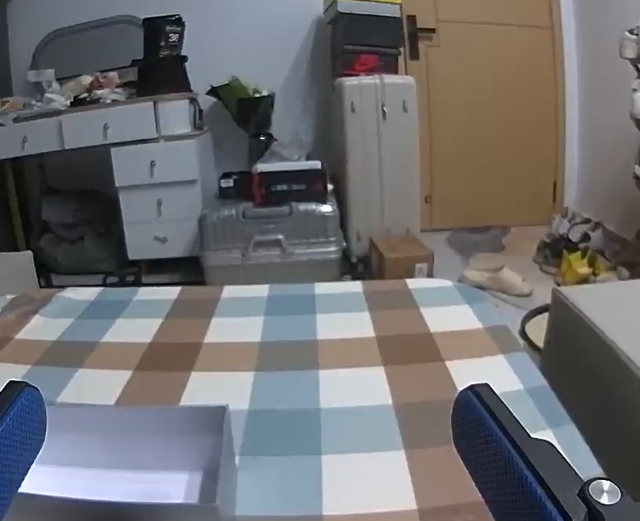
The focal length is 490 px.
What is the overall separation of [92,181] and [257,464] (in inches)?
83.02

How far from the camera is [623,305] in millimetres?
452

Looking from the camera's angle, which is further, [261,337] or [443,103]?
[443,103]

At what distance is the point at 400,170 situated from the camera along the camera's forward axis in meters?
1.75

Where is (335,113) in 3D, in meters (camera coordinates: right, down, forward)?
(0.069, -0.571, 1.847)

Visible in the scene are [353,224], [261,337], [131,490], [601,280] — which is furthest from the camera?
[353,224]

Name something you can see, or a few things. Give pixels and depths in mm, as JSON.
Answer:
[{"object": "box", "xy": [128, 486], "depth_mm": 311}]

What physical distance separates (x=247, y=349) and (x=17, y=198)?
1.91m

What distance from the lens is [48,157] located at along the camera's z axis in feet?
6.77

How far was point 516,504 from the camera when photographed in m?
0.08

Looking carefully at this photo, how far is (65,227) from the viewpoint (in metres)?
1.92

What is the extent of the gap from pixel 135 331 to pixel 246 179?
119.3 cm

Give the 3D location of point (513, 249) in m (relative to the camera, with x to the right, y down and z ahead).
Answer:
(0.869, -0.043, 2.057)

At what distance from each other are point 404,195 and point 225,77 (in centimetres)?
97.8

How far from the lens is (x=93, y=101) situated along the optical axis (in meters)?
1.70

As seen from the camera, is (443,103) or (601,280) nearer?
(601,280)

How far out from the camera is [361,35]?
168.5 centimetres

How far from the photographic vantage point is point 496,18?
6.666ft
